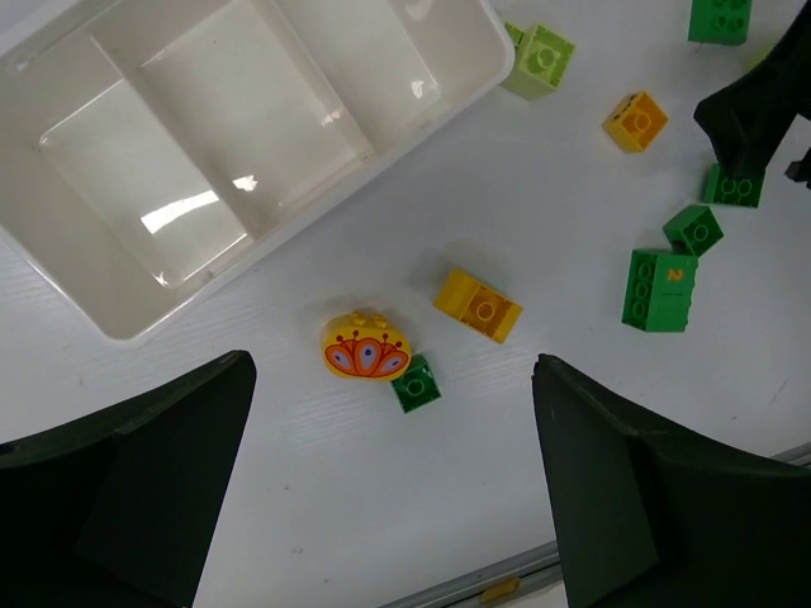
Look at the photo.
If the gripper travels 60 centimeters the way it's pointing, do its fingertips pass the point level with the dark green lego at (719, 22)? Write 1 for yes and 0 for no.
1
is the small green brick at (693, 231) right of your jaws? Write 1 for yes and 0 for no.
1
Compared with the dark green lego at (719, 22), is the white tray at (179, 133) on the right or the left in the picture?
left
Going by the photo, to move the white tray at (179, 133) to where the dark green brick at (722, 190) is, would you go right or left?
right
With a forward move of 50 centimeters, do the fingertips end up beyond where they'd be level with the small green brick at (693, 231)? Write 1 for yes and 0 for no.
1
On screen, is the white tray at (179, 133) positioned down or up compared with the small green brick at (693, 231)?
up
